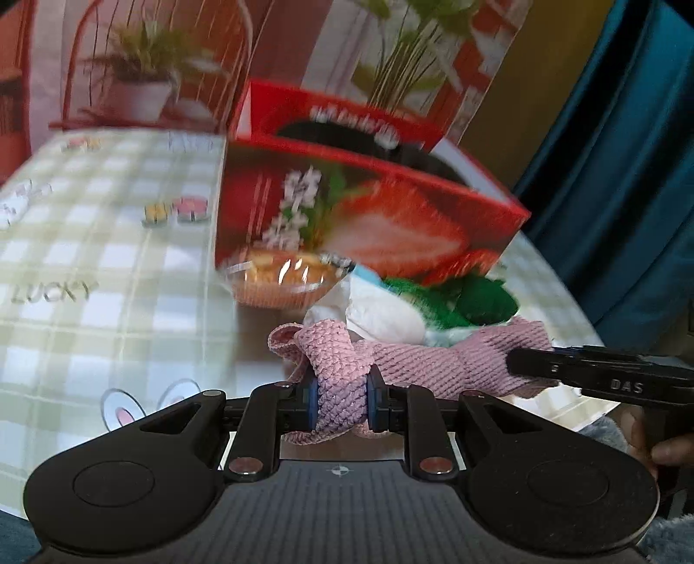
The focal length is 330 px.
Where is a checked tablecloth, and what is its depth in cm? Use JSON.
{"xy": [109, 269], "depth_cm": 22.6}
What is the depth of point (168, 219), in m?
0.292
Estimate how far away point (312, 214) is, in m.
0.253
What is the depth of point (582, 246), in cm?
54.7
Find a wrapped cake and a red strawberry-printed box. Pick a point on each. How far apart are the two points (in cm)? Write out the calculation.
Wrapped cake: at (286, 278), depth ~ 21.5 cm
Red strawberry-printed box: at (373, 204), depth ~ 25.7 cm
Offset in the image plane ~ 8.7 cm
Depth offset = 25.7 - 21.5 = 4.2 cm
Distance = sqrt(offset in the image plane**2 + depth offset**2) = sqrt(8.7**2 + 4.2**2) = 9.7 cm
